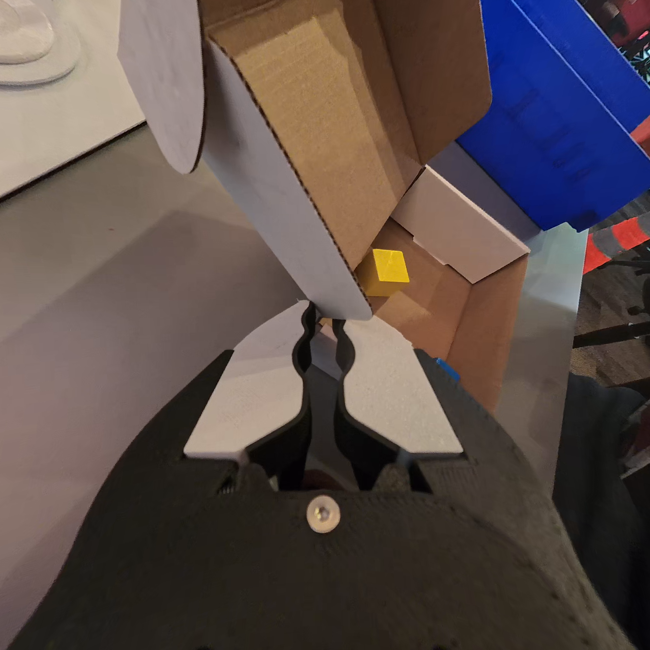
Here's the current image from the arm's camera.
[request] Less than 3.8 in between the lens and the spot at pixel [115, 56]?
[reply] No
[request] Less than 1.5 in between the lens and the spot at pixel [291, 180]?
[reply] No
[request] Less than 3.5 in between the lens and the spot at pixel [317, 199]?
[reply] No
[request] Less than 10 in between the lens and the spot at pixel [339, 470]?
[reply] Yes
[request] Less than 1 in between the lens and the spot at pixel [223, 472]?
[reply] No
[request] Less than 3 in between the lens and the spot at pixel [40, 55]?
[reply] No
